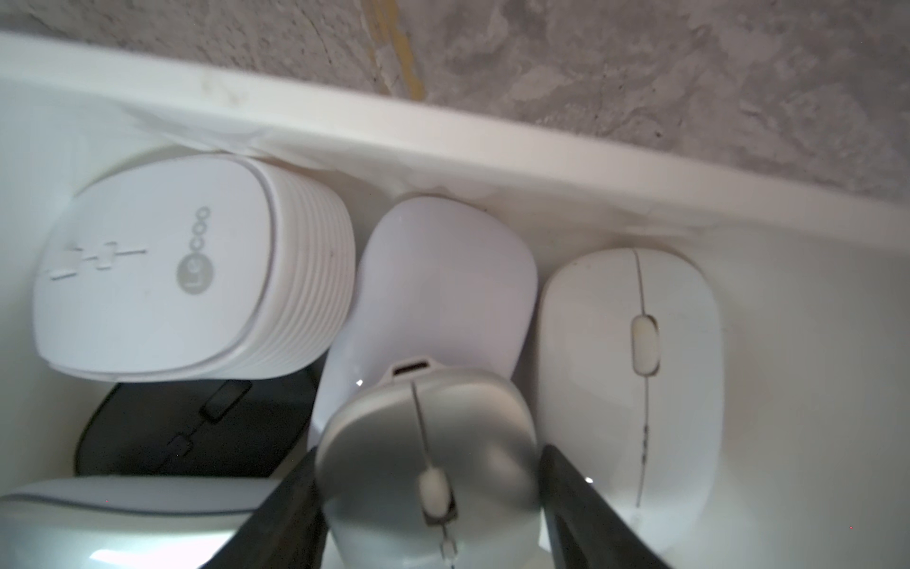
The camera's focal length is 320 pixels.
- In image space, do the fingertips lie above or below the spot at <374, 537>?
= above
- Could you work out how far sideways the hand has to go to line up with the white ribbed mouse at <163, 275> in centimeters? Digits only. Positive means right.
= -6.6
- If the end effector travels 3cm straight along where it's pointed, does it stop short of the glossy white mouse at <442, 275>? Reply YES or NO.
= NO
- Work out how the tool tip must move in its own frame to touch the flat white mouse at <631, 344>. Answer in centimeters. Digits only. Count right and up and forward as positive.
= 5.5, 3.2, 1.2
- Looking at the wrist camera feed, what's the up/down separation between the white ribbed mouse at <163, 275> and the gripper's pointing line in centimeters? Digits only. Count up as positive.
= 5.5
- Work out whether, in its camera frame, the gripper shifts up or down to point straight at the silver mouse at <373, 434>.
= up
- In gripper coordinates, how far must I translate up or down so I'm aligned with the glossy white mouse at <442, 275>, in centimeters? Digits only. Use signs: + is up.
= 4.8
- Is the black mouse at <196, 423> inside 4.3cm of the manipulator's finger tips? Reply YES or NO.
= NO
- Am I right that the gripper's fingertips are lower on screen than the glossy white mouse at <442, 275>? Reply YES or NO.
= YES
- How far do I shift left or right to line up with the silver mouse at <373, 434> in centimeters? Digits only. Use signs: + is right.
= -1.5
